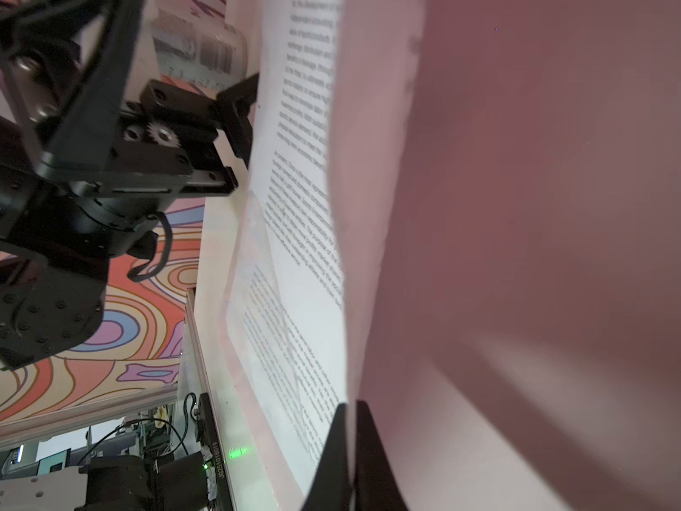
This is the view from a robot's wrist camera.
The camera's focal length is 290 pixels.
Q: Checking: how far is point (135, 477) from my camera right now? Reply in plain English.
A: The depth of point (135, 477) is 33.7 centimeters.
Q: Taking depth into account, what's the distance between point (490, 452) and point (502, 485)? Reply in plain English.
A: Point (502, 485) lies at a distance from point (490, 452) of about 0.9 centimeters.
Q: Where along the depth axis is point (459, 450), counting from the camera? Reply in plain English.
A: Point (459, 450) is at a depth of 10.3 centimeters.
